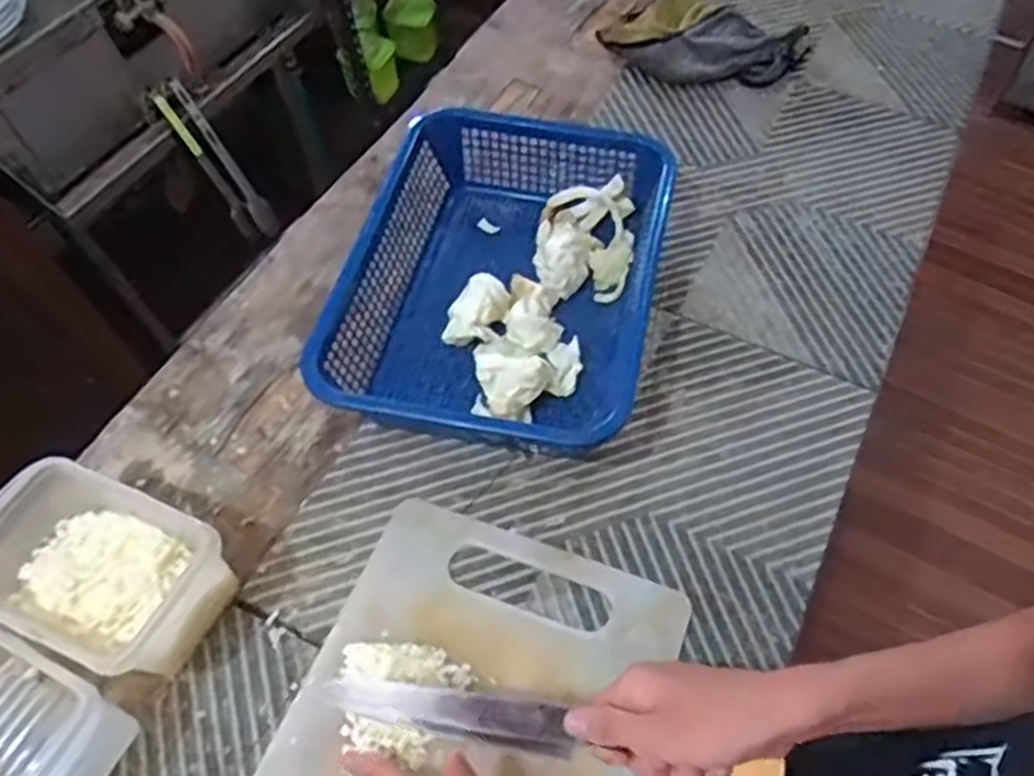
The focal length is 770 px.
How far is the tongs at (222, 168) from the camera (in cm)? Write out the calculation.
Endpoints: (161, 84), (270, 238)
Actual size ≈ 30.1 cm
Size in the image = √((270 − 161)² + (238 − 84)²) = 189 px
Depth = focal length × actual size / size in the image = 770 × 30.1 / 189 = 122.6 cm
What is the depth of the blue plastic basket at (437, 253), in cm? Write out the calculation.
Endpoints: (317, 320), (640, 381)
Actual size ≈ 29.5 cm
Size in the image = √((640 − 317)² + (381 − 320)²) = 329 px
Depth = focal length × actual size / size in the image = 770 × 29.5 / 329 = 69.0 cm
